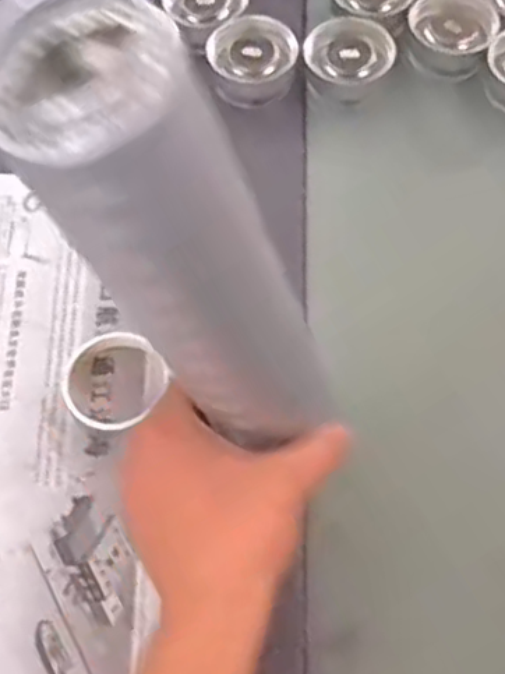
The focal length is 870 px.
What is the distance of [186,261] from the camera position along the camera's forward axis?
31.3 cm

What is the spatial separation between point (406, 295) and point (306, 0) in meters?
0.253

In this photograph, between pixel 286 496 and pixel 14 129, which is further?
pixel 286 496

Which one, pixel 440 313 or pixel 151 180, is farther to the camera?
pixel 440 313

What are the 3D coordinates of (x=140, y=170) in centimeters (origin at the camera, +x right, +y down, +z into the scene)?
(-3.5, -5.1, 26.6)

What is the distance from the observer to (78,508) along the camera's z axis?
1.652 ft

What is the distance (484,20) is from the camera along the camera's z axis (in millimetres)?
650

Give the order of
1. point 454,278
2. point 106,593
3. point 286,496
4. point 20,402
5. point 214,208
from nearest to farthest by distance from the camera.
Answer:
point 214,208, point 286,496, point 106,593, point 20,402, point 454,278

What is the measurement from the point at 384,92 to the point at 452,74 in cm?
5.2

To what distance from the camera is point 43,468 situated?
51.4 cm

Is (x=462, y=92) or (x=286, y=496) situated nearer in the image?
(x=286, y=496)

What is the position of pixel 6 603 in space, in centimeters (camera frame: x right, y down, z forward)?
(-13.7, 14.8, 47.9)

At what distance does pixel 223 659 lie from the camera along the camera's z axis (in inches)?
14.37

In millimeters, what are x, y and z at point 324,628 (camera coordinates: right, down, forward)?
(40, 164, 493)

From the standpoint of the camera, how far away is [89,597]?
0.481 meters

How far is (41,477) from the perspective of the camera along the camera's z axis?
511mm

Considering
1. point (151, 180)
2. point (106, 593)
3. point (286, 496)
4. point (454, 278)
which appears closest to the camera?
point (151, 180)

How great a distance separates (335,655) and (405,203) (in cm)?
31.4

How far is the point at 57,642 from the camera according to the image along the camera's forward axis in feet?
1.540

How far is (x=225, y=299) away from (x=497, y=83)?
396 mm

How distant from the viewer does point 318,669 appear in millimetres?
476

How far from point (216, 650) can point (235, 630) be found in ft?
0.039

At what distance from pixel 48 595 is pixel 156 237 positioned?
0.881 ft
